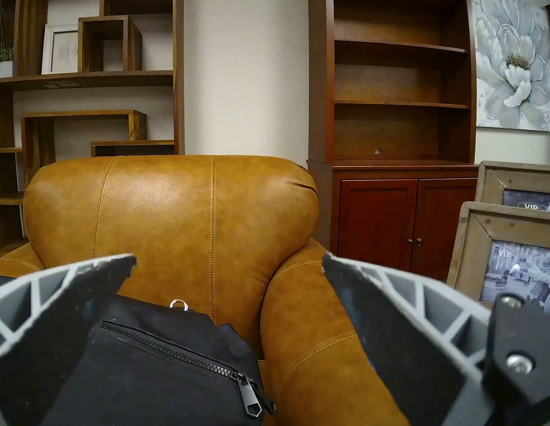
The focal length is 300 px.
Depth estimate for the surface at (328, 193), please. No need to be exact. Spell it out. five feet
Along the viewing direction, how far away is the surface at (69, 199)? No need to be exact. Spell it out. two feet
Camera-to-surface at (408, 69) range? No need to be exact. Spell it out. six feet
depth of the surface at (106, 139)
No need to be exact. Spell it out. five feet
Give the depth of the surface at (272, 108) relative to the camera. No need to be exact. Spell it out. six feet
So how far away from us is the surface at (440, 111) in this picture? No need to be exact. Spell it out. six feet
